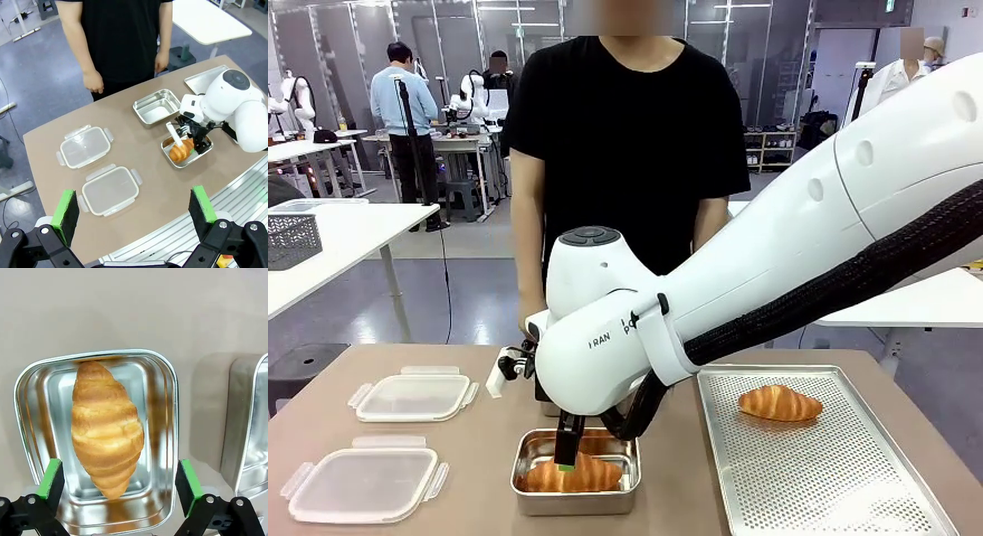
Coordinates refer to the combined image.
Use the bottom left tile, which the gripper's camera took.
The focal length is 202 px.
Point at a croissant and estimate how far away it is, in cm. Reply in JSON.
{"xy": [107, 435], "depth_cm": 16.6}
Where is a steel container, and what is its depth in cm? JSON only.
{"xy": [171, 413], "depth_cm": 16.7}
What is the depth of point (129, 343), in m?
0.194
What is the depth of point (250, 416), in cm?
17.2
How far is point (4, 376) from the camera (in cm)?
18.7
